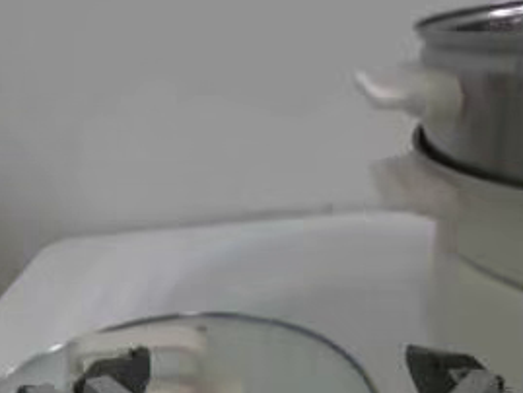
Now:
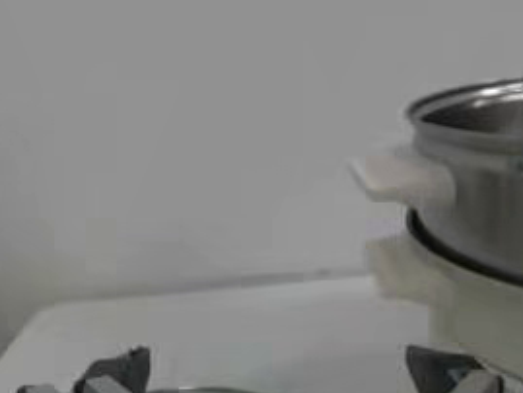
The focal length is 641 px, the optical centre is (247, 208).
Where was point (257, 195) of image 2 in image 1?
[263, 130]
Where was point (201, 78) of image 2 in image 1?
[206, 9]
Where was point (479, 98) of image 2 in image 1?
[490, 20]
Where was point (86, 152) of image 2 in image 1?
[91, 86]
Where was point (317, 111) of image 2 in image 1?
[325, 43]
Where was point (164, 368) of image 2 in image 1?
[169, 297]
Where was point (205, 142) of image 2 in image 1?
[210, 76]
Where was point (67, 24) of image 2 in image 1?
out of view
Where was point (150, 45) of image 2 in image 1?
out of view
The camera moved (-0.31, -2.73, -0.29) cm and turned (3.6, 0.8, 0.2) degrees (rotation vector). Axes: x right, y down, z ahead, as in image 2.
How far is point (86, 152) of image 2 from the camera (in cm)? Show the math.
In image 1: (91, 86)
Lens distortion: small
Without the rotation = (91, 86) rotated by (-3.6, -0.8, -0.2) degrees = (83, 127)
Shift in y = 127 - 152 = -25 px
Pixels from centre = 127 - 208 = -81 px
Depth = (focal length * move down - pixels from centre * move ahead) / shift = (641 * (-2.73) - (-81) * (-0.29)) / (-25) = (-1749.93 - 23.49) / (-25) = -1773.42 / (-25) = 70.9 cm
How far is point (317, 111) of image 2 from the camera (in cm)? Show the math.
In image 1: (325, 43)
Lens distortion: small
Without the rotation = (325, 43) rotated by (-3.6, -0.8, -0.2) degrees = (314, 85)
Shift in y = 85 - 111 = -26 px
Pixels from centre = 85 - 208 = -123 px
Depth = (focal length * move down - pixels from centre * move ahead) / shift = (641 * (-2.73) - (-123) * (-0.29)) / (-26) = (-1749.93 - 35.67) / (-26) = -1785.6 / (-26) = 68.7 cm
